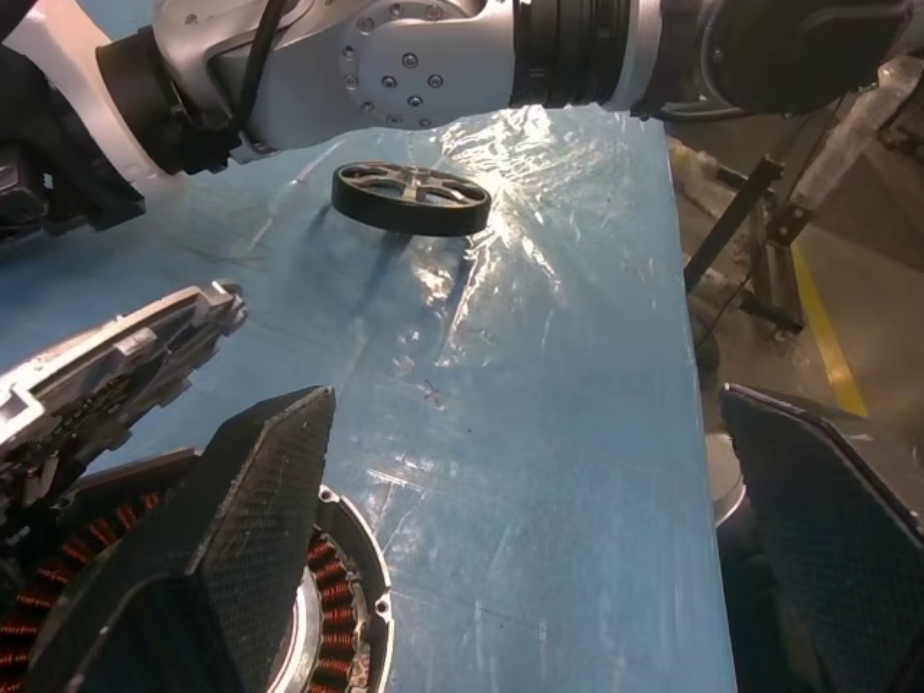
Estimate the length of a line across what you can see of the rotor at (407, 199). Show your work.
Physical span ≈ 7.6 cm
Opposite edges: (332, 190), (489, 210)
Apparent span = sqrt((489 - 332)^2 + (210 - 190)^2) = 158 px
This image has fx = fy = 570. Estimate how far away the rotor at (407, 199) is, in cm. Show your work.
Distance from the camera = focal length * physical span / apparent span = 570 * 7.6 / 158 = 27.4 cm
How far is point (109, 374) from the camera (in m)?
0.077
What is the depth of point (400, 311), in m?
0.263
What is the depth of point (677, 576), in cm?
20.8
